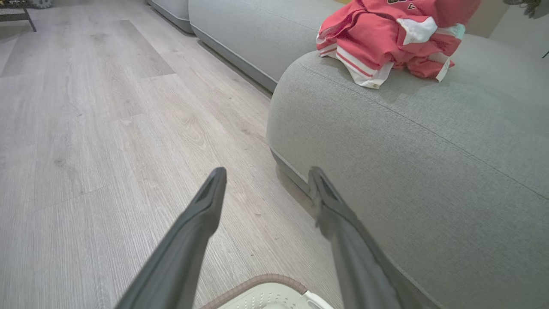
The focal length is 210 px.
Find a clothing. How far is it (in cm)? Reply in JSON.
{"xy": [377, 42], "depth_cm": 31.2}
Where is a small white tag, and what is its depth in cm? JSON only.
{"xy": [443, 71], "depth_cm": 34.2}
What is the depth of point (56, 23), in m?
1.550
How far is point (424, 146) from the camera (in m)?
0.289
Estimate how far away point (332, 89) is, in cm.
38.2
